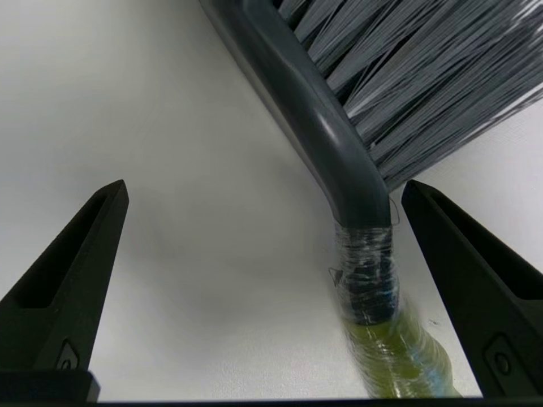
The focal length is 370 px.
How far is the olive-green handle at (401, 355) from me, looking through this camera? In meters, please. roughly 0.115 meters
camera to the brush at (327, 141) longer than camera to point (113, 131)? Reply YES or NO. NO
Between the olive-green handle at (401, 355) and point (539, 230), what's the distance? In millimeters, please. roughly 75 millimeters
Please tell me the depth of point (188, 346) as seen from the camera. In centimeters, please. roughly 14.9 centimeters
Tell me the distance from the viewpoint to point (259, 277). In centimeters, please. roughly 14.7 centimeters
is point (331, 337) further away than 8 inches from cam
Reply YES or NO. NO
